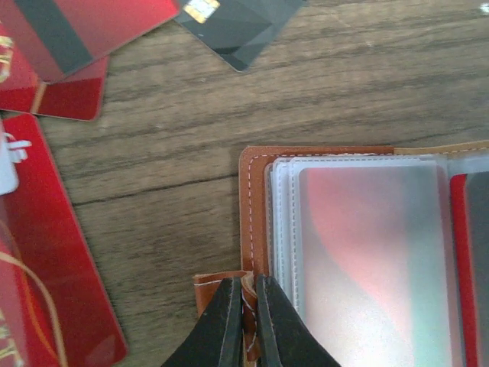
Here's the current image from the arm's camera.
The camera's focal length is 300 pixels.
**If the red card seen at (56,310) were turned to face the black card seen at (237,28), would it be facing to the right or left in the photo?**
Right.

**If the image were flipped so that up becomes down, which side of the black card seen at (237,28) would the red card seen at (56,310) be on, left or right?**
Left.

